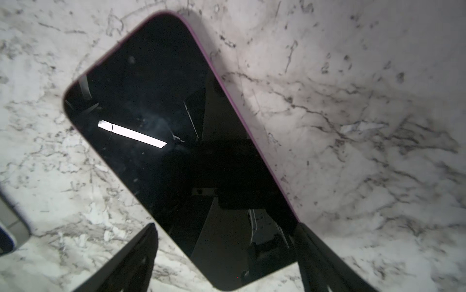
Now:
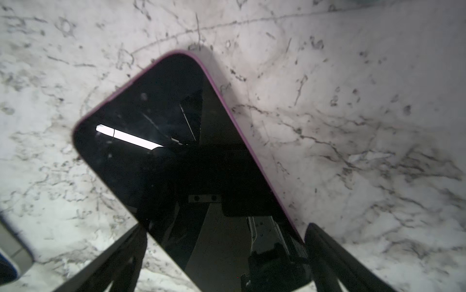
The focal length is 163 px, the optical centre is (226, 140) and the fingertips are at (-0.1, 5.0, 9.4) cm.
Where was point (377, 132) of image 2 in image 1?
[370, 101]
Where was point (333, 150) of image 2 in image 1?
[324, 121]
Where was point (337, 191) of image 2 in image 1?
[329, 164]
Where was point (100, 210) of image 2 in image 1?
[93, 182]
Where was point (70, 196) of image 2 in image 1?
[64, 167]
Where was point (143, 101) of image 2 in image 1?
[131, 64]
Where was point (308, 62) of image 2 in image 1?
[298, 27]
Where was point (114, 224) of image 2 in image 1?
[108, 197]
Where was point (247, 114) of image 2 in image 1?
[238, 82]
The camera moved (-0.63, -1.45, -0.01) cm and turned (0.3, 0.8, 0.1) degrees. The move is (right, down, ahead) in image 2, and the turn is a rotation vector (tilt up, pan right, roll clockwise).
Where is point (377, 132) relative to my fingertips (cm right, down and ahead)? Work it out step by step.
In image 1: (370, 101)
Lens distortion: small
Corrected for the turn = (370, 101) rotated by (-0.3, -0.8, -0.1) degrees = (366, 102)
Disparity in y = 102 - 132 = -30 px
Pixels from centre = 102 - 140 = -38 px
Depth = (focal length * move down - pixels from centre * move ahead) / disparity = (163 * (-1.45) - (-38) * (-0.01)) / (-30) = (-236.35 - 0.38) / (-30) = -236.73 / (-30) = 7.9 cm
Right of the camera = (x - centre x) * depth / focal length = (377 - 226) * 7.9 / 163 = 7.3 cm
Down from the camera = (y - centre y) * depth / focal length = (132 - 140) * 7.9 / 163 = -0.4 cm
Offset = (right, down, depth) - fingertips = (7.3, -0.4, 7.9) - (-0.1, 5.0, 9.4) = (7.4, -5.4, -1.5) cm
Between the fingers? no
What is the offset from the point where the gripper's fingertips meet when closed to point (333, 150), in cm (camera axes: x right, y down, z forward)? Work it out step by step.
In image 1: (324, 121)
Lens distortion: small
Corrected for the turn = (324, 121) rotated by (-0.3, -0.8, -0.1) degrees = (321, 122)
Disparity in y = 122 - 150 = -28 px
Pixels from centre = 122 - 140 = -18 px
Depth = (focal length * move down - pixels from centre * move ahead) / disparity = (163 * (-1.45) - (-18) * (-0.01)) / (-28) = (-236.35 - 0.18) / (-28) = -236.53 / (-28) = 8.4 cm
Right of the camera = (x - centre x) * depth / focal length = (333 - 226) * 8.4 / 163 = 5.5 cm
Down from the camera = (y - centre y) * depth / focal length = (150 - 140) * 8.4 / 163 = 0.5 cm
Offset = (right, down, depth) - fingertips = (5.5, 0.5, 8.4) - (-0.1, 5.0, 9.4) = (5.6, -4.5, -1.0) cm
Between the fingers? no
